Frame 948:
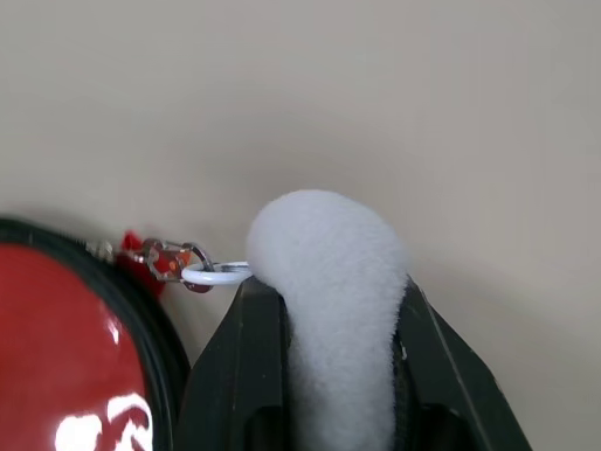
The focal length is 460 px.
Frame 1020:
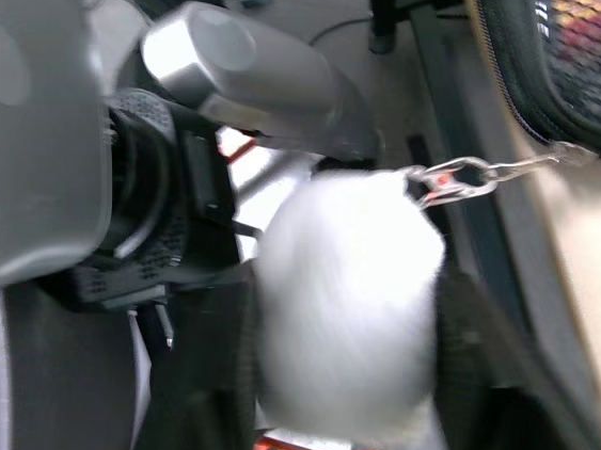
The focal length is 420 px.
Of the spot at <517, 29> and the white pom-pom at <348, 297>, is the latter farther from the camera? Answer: No.
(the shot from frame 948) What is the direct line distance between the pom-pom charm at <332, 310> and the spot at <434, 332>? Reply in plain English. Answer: I get 1.5cm.
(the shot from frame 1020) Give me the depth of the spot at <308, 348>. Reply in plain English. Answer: About 7.7cm.
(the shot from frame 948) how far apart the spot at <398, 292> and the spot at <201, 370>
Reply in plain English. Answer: Somewhere around 3.2cm.
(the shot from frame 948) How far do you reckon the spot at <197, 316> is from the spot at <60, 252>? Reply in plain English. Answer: approx 5.5cm
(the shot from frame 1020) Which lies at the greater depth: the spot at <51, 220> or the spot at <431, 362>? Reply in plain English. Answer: The spot at <51, 220> is deeper.
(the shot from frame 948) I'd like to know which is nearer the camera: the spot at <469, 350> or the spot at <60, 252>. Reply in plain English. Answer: Looks like the spot at <469, 350>.
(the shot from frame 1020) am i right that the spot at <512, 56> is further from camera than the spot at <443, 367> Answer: Yes.
